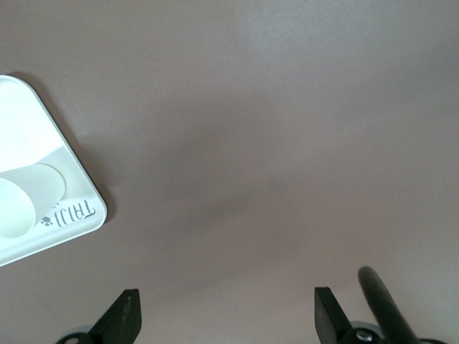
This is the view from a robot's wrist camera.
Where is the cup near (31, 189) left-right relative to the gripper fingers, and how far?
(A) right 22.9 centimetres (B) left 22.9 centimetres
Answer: B
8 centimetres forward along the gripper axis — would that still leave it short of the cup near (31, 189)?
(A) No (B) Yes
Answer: B
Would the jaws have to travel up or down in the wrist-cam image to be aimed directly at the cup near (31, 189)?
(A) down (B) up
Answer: B
